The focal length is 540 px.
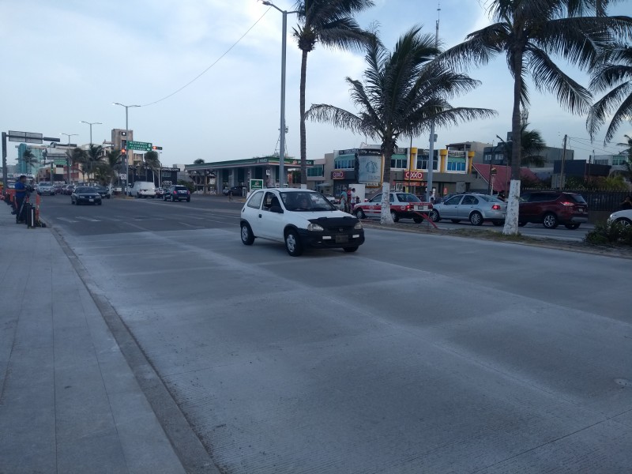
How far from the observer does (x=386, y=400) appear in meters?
4.81

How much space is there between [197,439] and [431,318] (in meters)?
4.19

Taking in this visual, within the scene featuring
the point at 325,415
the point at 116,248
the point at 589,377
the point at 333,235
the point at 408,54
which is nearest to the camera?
the point at 325,415

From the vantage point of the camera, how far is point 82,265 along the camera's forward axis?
1223 centimetres

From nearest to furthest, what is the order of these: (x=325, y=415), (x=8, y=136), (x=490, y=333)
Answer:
(x=325, y=415) → (x=490, y=333) → (x=8, y=136)

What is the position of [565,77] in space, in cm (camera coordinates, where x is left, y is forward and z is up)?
(-789, 1725, 504)

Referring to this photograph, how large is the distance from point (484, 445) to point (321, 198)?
10.6m

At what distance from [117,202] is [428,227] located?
117 feet

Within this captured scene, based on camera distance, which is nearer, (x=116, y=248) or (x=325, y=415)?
(x=325, y=415)

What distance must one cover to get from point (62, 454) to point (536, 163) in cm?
5314

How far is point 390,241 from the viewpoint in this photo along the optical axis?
16750 mm

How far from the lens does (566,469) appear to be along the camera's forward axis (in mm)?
3711

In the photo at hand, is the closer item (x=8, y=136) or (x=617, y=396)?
(x=617, y=396)

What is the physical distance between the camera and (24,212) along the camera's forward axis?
21.8 meters

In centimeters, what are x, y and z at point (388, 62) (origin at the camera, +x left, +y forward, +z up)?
(-293, 2211, 707)

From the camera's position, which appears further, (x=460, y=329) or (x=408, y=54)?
(x=408, y=54)

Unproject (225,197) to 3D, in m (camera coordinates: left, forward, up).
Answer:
(12.00, 72.25, 5.19)

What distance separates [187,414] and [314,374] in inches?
53.6

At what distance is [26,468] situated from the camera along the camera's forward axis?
12.1ft

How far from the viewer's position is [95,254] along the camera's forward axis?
14156 millimetres

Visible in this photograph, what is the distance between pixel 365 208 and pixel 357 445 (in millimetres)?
23078

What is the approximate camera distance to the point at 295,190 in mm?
14461

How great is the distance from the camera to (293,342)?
645 cm
